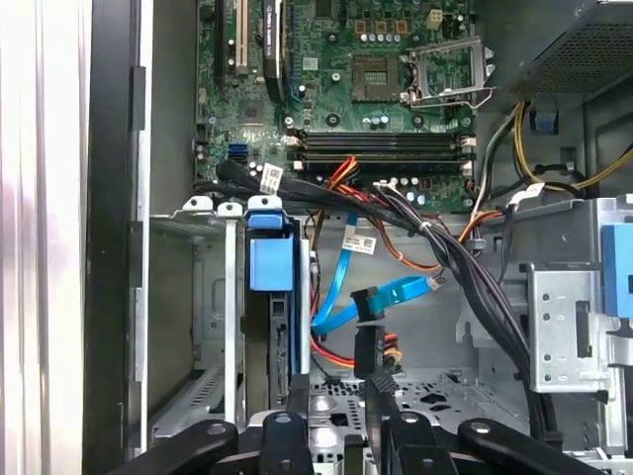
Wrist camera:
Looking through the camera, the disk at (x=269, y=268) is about 0.199m away.
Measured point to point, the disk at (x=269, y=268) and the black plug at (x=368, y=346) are 0.062m apart.
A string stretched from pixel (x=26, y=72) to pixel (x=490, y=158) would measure 0.431m.
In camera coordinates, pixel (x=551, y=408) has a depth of 0.212m.
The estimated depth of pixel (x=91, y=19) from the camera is 0.185m.
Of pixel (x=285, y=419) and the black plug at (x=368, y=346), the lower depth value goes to pixel (x=285, y=419).
